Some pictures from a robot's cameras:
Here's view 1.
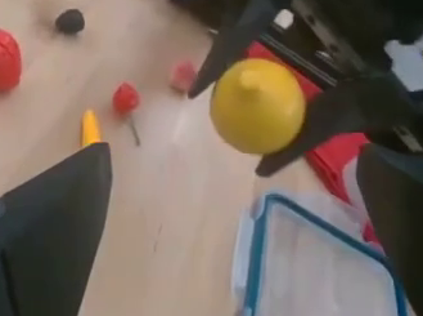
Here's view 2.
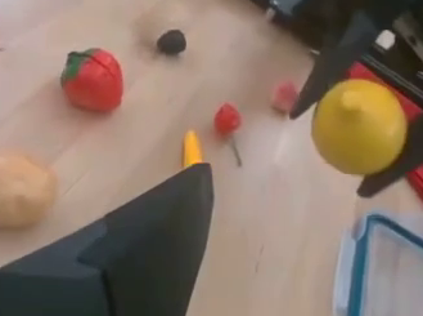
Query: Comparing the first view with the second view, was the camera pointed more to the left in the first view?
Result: no
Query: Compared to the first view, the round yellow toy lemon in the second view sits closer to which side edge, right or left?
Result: right
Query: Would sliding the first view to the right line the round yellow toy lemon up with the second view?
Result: yes
